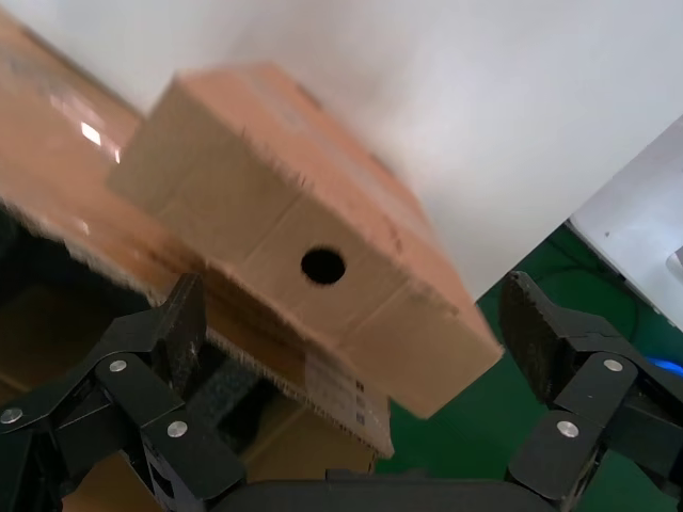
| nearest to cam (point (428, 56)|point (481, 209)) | Point (428, 56). |
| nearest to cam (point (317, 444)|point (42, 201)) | Point (42, 201). |
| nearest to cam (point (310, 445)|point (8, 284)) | Point (8, 284). |
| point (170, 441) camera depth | 8 centimetres. |
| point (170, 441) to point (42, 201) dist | 15 centimetres. |
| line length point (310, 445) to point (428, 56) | 36 centimetres. |
